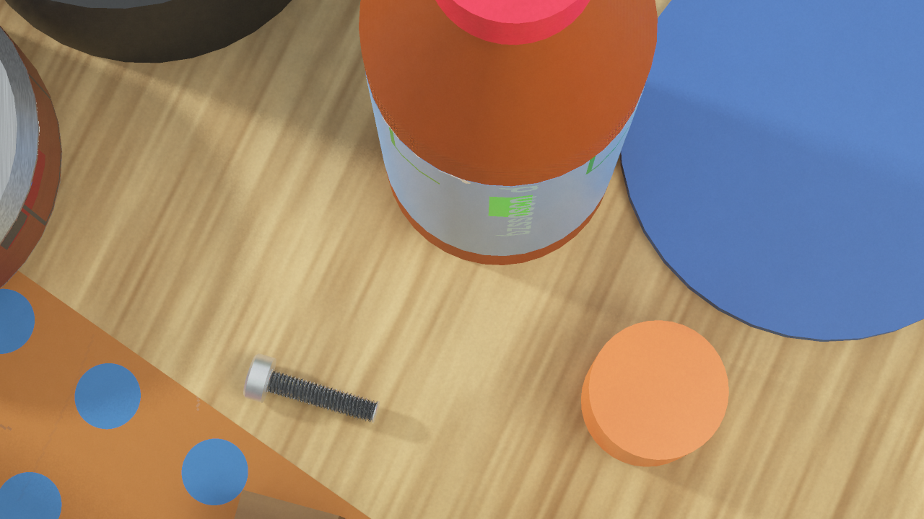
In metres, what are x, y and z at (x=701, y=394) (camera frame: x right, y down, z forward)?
(0.055, 0.031, 0.439)

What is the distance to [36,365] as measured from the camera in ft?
1.549

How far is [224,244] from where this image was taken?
1.565 ft

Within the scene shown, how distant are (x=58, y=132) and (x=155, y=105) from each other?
0.025 m

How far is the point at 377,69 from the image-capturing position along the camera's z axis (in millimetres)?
360

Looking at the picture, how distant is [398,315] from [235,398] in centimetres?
4.5

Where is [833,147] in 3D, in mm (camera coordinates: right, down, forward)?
(92, -28, 476)

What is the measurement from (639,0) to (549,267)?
130 mm

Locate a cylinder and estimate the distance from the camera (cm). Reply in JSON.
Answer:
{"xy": [655, 393], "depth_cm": 43.9}

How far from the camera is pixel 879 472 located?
0.467 m

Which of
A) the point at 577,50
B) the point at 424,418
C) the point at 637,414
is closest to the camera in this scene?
the point at 577,50

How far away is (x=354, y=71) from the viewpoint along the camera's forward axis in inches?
19.05

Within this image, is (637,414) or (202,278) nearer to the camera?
(637,414)

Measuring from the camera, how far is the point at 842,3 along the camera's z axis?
1.582 feet

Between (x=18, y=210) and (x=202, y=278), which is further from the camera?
(x=202, y=278)

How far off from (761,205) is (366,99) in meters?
0.102

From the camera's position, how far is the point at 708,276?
471 millimetres

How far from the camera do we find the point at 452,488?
467 millimetres
